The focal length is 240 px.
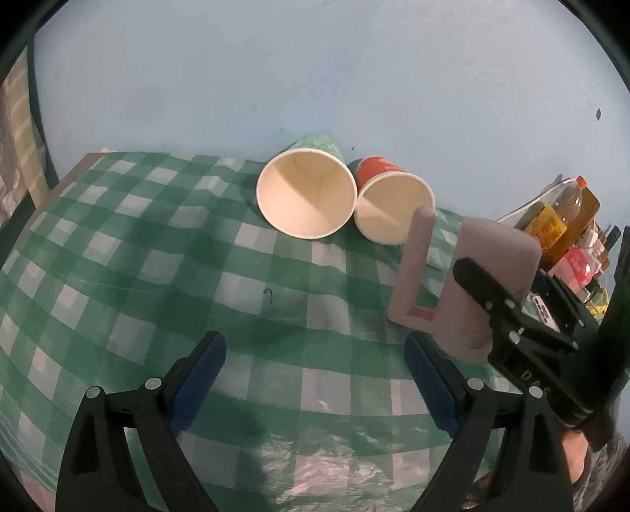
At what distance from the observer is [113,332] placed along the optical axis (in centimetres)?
12.0

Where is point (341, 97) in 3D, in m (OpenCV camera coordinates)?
(0.035, -0.208, 0.246)

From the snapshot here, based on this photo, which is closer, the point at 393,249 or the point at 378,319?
the point at 378,319

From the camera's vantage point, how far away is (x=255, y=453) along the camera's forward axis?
0.108 meters

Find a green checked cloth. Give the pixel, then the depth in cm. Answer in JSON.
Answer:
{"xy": [138, 252], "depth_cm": 16.3}

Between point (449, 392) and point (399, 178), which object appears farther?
point (399, 178)

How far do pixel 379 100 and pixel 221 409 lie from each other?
1.158 ft

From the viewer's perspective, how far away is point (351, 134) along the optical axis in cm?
28.9

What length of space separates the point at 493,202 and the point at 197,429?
0.568m

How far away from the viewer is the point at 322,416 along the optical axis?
13.4cm

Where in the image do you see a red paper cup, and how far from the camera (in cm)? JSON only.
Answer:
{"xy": [394, 205], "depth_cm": 27.9}

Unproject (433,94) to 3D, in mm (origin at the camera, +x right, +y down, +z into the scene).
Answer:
(162, -230, 235)

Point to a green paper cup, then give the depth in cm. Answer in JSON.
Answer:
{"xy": [307, 193], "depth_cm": 25.9}

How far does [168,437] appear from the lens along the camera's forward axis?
4.4cm

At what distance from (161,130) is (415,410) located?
0.423 m

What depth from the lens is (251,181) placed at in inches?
10.48

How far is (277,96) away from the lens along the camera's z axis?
240mm

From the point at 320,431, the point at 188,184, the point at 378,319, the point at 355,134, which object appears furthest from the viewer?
the point at 355,134

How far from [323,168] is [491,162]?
0.317 metres

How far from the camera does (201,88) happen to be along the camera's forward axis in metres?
0.213

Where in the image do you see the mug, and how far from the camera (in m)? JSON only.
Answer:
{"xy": [493, 246], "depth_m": 0.117}
